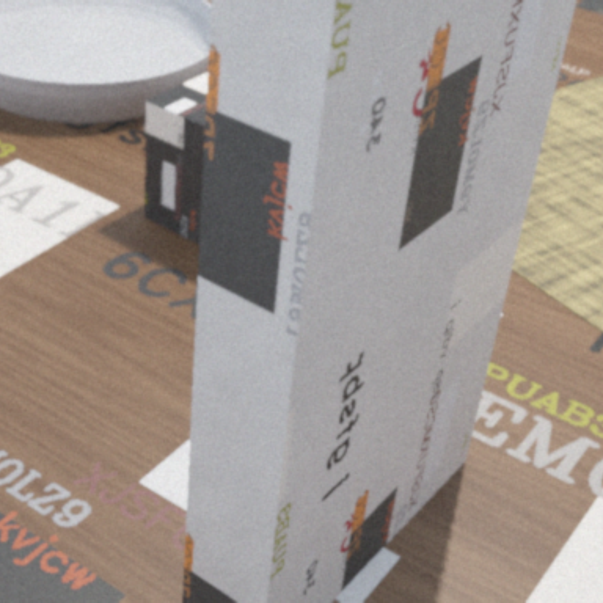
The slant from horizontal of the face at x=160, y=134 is 90°.
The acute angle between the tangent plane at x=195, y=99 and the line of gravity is 90°.
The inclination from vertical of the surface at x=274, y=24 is 0°.
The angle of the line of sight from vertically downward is 55°.
